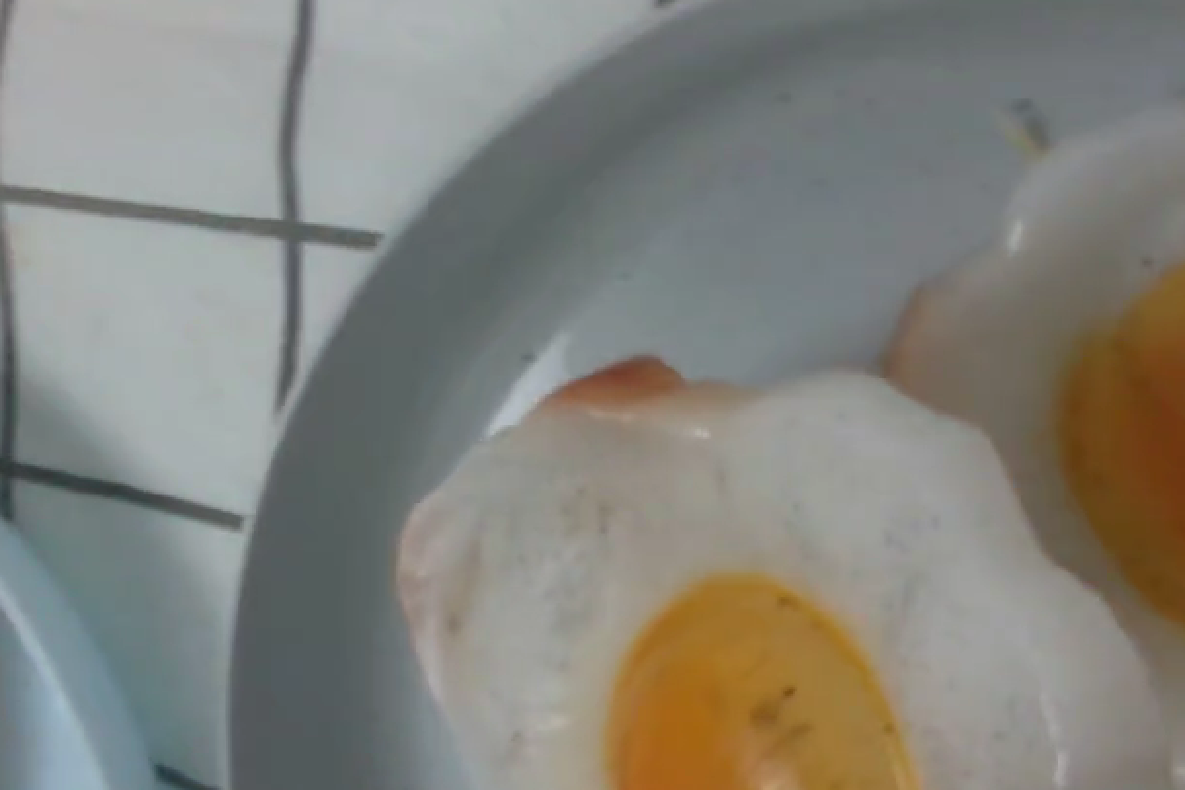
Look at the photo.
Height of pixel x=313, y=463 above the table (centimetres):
2
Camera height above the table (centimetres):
19
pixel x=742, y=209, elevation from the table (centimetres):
0
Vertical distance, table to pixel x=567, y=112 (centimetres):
2
